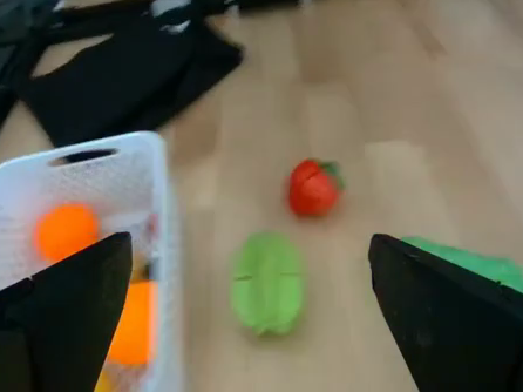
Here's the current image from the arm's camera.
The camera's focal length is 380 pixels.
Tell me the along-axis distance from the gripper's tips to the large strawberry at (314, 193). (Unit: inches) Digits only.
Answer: 7.0
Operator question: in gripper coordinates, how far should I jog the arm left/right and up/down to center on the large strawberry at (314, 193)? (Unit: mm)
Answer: right: 64, down: 51
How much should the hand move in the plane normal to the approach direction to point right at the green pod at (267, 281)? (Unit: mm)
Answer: right: 22, down: 88
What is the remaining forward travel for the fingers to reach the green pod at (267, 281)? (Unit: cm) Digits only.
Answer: 11.5
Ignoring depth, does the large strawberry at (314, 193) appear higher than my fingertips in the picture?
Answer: yes
